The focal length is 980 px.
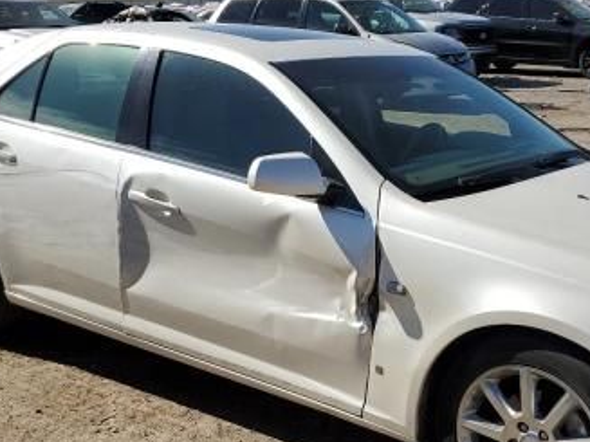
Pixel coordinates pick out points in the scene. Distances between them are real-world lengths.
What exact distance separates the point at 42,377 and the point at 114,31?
5.41ft

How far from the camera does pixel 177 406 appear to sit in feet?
14.2

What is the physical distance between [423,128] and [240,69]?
77 centimetres

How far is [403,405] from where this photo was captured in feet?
10.9

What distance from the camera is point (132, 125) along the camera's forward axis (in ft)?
13.8

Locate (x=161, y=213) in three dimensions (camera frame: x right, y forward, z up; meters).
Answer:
(-0.53, 3.97, 0.03)

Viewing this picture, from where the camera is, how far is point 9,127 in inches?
184

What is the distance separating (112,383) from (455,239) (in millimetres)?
2090

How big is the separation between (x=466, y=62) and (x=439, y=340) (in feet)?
41.7

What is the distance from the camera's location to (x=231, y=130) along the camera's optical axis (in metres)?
3.93

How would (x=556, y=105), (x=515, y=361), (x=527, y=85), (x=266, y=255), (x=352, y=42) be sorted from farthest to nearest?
(x=527, y=85) > (x=556, y=105) > (x=352, y=42) > (x=266, y=255) > (x=515, y=361)

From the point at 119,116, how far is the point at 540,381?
2.18 m

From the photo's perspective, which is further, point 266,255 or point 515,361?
point 266,255

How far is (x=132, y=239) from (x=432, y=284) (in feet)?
4.69

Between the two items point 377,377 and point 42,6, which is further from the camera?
point 42,6

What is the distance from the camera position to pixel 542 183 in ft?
12.2

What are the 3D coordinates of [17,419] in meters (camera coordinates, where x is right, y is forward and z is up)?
(-1.18, 4.24, -0.85)

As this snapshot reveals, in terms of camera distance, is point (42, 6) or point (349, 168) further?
point (42, 6)

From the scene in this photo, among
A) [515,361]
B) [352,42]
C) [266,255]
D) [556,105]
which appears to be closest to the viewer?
[515,361]

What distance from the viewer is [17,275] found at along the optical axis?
15.3ft

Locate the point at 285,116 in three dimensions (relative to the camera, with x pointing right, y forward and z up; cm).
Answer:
(-3, 377, 40)

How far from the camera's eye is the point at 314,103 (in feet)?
12.3

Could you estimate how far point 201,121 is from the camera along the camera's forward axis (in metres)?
4.02
